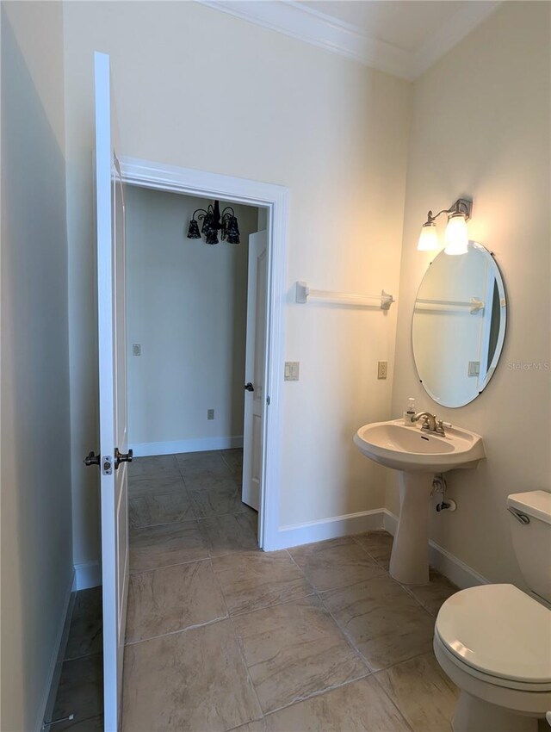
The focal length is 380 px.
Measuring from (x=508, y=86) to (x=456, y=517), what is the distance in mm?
2127

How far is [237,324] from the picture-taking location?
405 cm

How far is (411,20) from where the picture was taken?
1965 mm

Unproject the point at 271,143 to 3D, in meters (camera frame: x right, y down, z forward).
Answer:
(-0.02, -1.19, 2.01)

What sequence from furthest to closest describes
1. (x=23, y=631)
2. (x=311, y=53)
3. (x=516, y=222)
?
(x=311, y=53) → (x=516, y=222) → (x=23, y=631)

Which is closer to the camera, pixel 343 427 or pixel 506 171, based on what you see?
pixel 506 171

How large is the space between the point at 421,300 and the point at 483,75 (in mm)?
1126

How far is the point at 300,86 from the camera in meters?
2.04

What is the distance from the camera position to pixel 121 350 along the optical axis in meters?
1.59

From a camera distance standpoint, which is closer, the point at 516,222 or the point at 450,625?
the point at 450,625

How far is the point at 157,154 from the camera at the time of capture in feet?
5.87

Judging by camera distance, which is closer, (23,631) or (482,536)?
(23,631)

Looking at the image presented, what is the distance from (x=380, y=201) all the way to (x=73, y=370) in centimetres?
200

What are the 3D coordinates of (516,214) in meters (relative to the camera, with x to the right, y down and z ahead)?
(1.09, -0.68, 1.69)

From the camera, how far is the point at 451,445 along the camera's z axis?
1879 mm

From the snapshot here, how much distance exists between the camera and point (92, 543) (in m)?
1.96

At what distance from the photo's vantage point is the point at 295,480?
90.9 inches

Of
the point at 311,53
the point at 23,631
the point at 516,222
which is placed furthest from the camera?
the point at 311,53

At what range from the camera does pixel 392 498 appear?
2555 mm

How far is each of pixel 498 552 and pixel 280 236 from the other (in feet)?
6.32

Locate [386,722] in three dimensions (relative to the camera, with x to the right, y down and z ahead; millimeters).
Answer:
(394, 1262, 1327)

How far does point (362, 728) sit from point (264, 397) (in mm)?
1450

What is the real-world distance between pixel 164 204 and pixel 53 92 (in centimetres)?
216
